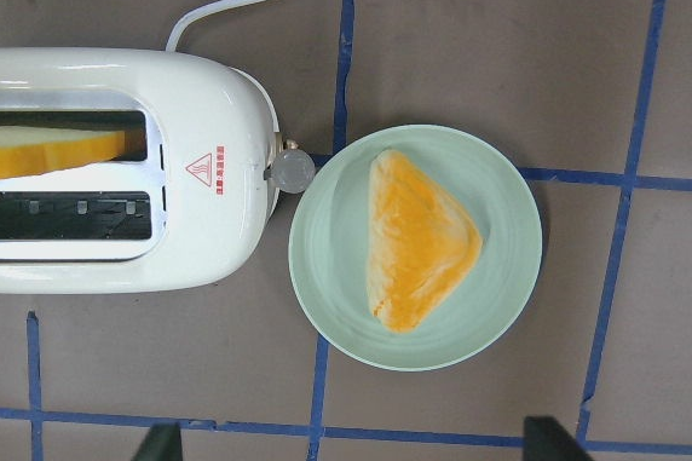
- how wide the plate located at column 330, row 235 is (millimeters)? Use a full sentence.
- The real width of the plate located at column 330, row 235 is roughly 196 millimetres.
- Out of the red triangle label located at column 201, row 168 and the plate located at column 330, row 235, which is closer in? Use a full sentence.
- Comparing the red triangle label located at column 201, row 168 and the plate located at column 330, row 235, the smaller distance from the camera belongs to the red triangle label.
